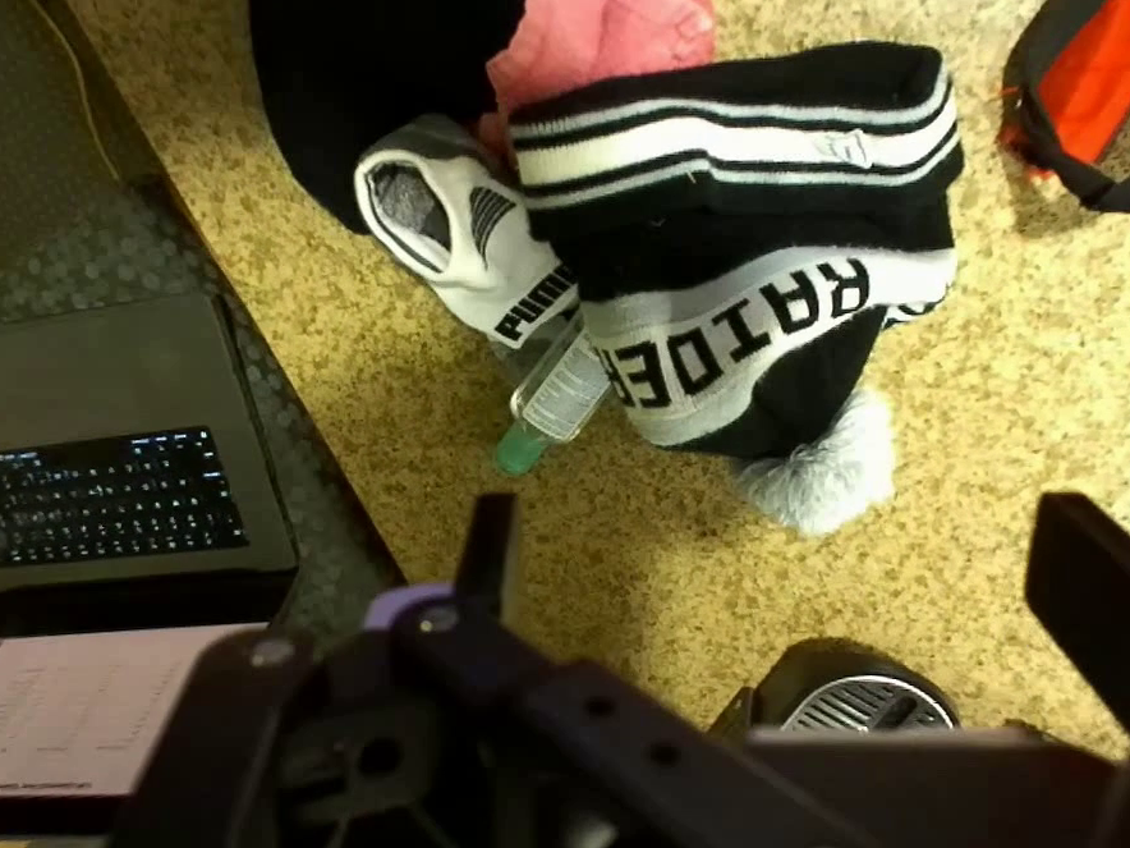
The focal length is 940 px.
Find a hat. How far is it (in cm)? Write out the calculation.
Position in the image: (733, 182)
Edge pixels: (724, 62), (794, 526)
Size in the image = sqrt((794 - 724)^2 + (526 - 62)^2) = 469 px
Actual size: about 20.6 cm
Depth = focal length * actual size / size in the image = 940 * 20.6 / 469 = 41.3 cm
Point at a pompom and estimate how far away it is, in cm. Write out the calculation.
Position in the image: (812, 489)
Edge pixels: (761, 511), (893, 432)
Size in the image = sqrt((893 - 761)^2 + (511 - 432)^2) = 154 px
Actual size: about 7.3 cm
Depth = focal length * actual size / size in the image = 940 * 7.3 / 154 = 44.6 cm
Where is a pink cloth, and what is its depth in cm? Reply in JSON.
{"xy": [619, 22], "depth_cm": 40.5}
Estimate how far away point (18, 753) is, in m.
0.74
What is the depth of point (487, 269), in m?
0.41
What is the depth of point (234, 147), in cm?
51.1
